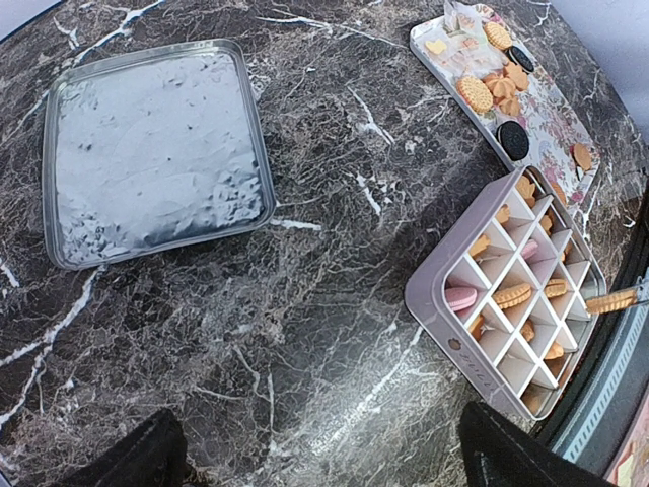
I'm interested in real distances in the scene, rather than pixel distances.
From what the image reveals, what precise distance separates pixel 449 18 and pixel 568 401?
49.5cm

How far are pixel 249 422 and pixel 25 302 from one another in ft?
0.672

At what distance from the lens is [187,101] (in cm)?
26.8

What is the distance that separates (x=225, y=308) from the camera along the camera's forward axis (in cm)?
25.1

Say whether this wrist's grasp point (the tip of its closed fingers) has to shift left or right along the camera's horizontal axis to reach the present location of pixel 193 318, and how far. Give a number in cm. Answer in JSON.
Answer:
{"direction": "left", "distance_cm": 9.3}

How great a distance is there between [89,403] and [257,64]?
12.79 inches

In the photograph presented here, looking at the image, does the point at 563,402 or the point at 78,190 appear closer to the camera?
the point at 78,190

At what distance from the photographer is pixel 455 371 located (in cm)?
28.8

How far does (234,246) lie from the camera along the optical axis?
26.1 cm

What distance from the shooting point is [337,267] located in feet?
0.912

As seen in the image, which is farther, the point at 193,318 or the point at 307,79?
the point at 307,79

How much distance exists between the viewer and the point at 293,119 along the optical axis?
29.2cm

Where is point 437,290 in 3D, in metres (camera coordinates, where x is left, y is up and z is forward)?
(-0.087, -0.033, 0.240)

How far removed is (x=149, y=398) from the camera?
0.735ft

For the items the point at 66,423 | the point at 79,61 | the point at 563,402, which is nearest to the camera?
the point at 66,423

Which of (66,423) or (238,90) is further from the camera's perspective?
(238,90)

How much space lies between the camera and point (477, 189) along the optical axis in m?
0.330

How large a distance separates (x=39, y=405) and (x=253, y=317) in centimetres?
19.9

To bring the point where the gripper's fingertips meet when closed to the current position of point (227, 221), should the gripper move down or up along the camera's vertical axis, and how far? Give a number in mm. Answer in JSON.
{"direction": "up", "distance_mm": 72}

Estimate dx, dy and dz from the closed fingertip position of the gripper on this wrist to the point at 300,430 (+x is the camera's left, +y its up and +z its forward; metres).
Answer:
(0.015, -0.091, 0.155)

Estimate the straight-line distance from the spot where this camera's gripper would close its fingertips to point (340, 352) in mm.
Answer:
177

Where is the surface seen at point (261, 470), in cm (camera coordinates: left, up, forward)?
(4.3, -17.7, 23.3)

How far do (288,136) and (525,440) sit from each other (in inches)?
10.77

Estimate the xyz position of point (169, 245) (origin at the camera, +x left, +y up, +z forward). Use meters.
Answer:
(0.108, 0.000, 0.243)

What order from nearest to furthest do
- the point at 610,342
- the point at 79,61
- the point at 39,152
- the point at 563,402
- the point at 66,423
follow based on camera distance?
the point at 66,423
the point at 39,152
the point at 79,61
the point at 563,402
the point at 610,342

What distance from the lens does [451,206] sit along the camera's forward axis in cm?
31.7

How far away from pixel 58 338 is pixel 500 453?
0.286 m
